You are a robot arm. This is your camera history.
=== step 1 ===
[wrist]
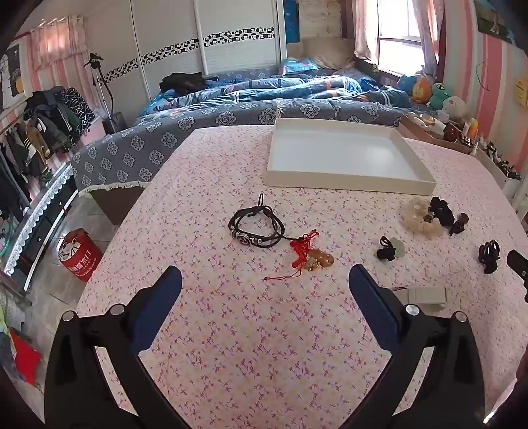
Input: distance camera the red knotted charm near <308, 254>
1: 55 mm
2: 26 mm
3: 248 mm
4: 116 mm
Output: 3
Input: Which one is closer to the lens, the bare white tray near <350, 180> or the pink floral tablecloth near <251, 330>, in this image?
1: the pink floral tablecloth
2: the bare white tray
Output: 1
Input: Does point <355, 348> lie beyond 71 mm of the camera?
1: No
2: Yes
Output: 2
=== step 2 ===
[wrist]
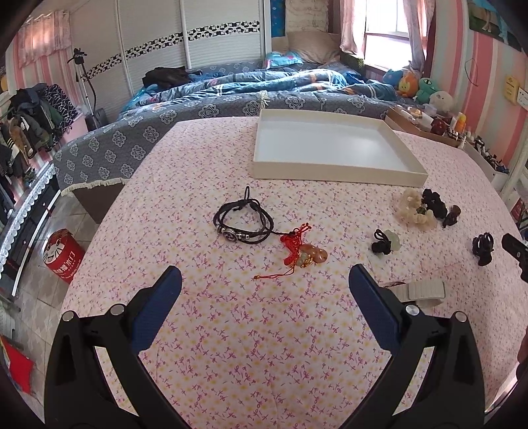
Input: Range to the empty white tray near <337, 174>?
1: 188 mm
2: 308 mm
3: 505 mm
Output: 2
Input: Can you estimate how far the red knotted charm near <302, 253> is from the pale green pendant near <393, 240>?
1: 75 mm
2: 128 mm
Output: 2
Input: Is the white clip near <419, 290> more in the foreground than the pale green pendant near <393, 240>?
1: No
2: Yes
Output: 2
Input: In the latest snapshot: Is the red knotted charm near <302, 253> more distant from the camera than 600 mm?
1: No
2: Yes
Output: 1
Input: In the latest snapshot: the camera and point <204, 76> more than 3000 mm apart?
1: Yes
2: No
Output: 2
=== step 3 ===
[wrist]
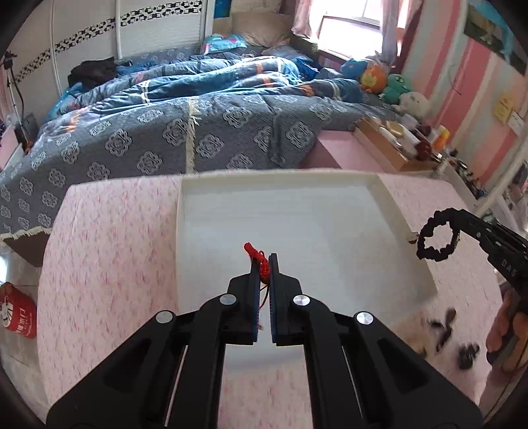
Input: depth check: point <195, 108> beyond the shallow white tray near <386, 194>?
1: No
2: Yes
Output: 2
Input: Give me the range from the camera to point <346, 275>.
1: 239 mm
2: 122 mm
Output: 1
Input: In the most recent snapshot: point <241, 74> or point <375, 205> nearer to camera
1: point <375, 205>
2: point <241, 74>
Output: 1
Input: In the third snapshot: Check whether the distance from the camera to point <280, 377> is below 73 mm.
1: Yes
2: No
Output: 2
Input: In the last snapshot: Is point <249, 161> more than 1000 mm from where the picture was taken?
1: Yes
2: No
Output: 2
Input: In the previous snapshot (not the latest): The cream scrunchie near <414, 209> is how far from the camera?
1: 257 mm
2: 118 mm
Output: 1
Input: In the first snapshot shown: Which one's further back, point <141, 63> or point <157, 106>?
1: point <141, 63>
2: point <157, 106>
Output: 1
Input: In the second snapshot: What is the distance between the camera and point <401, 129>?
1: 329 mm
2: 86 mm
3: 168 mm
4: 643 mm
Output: 4
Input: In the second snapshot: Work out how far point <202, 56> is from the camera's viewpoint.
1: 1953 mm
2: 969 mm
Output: 1
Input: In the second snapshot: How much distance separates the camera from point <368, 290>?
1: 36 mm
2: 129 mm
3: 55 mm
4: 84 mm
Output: 4
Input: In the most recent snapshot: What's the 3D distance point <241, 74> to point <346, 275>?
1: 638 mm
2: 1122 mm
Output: 2
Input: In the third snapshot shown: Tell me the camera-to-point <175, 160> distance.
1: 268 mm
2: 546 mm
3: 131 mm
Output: 2
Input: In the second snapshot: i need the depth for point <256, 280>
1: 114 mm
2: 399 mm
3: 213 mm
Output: 3
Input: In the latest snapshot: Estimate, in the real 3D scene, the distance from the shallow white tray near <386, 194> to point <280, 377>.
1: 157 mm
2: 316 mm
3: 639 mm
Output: 2
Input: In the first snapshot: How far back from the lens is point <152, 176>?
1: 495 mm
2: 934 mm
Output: 2
